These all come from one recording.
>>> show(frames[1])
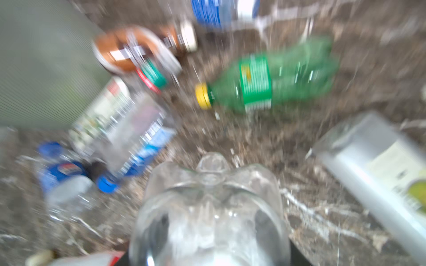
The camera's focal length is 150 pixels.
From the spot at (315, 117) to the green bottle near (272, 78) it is 9 cm.
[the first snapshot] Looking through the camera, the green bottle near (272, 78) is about 16 cm away.
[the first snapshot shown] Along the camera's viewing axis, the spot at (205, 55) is 25 cm out.
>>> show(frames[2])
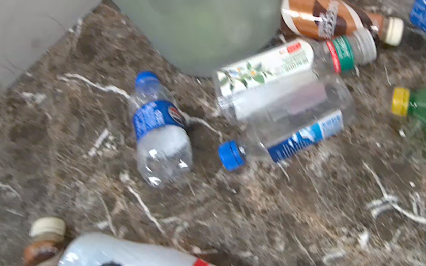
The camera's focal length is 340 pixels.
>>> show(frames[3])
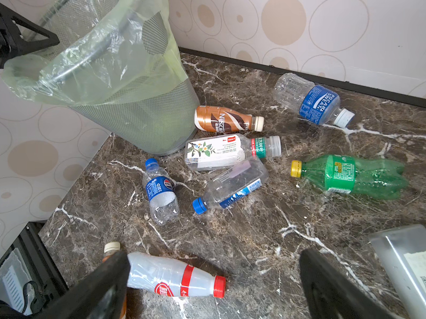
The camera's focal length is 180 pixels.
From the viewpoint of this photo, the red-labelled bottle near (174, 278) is 32 cm away.
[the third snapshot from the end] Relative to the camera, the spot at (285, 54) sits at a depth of 16 cm.
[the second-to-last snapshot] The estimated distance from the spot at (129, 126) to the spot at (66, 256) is 17 cm.
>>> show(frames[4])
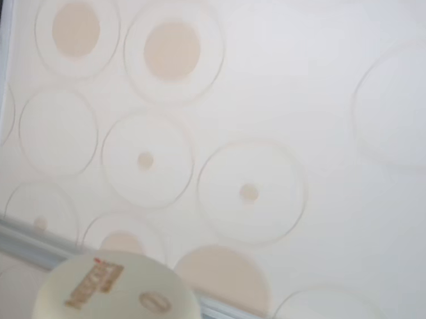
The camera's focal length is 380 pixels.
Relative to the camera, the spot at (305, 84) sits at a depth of 39 cm.
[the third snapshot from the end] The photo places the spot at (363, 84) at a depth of 41 cm.
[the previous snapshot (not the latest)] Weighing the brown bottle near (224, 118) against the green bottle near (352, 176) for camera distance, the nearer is the green bottle.
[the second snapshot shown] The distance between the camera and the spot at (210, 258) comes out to 40 cm.
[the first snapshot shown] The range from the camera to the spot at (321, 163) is 19 cm.
